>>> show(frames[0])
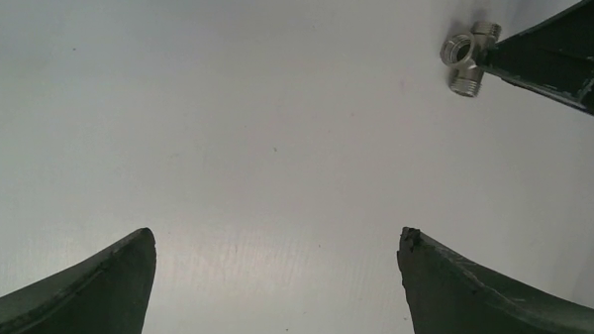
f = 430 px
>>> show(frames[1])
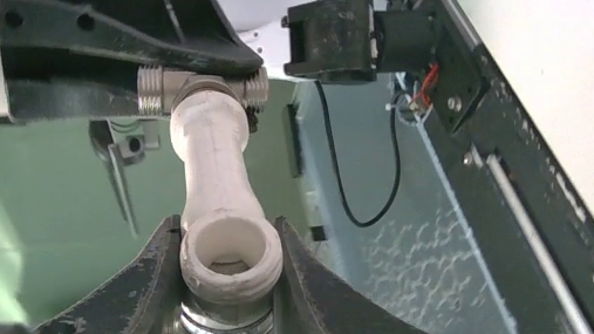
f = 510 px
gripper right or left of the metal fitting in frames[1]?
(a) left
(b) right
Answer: b
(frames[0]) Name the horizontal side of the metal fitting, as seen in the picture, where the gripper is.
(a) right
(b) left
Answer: b
